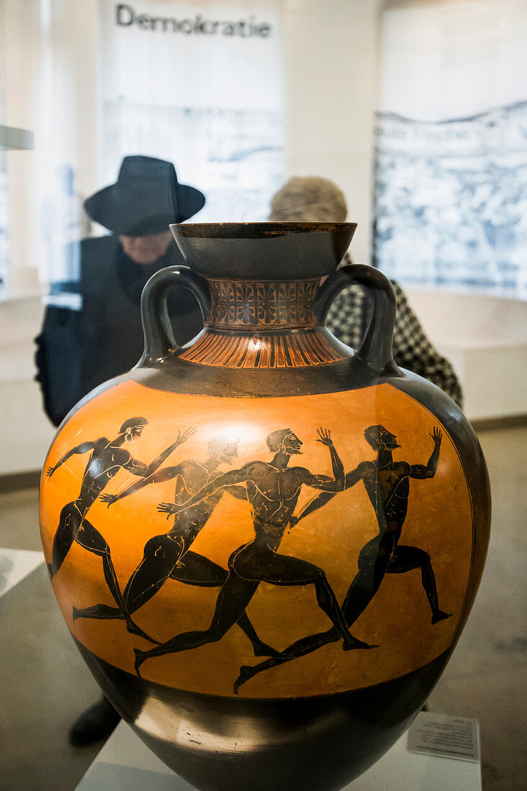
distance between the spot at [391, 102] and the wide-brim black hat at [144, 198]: 1.0 m
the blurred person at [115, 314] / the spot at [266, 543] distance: 1.3 m
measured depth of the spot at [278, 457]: 2.3 m
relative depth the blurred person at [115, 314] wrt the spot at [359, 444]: 1.0 m
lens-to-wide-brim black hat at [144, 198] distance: 3.2 m
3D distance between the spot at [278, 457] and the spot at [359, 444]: 0.2 m
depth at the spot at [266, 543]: 2.2 m
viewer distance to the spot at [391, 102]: 3.7 m
